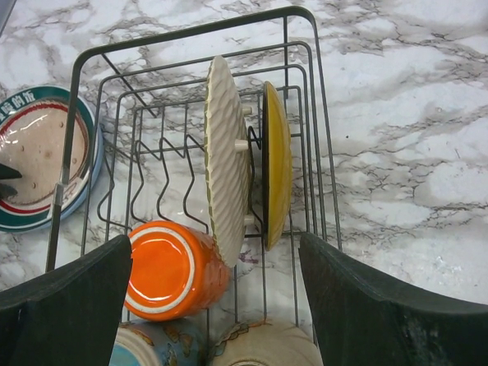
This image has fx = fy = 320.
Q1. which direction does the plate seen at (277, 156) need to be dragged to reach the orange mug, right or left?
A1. Left

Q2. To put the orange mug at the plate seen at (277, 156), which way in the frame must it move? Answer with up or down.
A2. Up

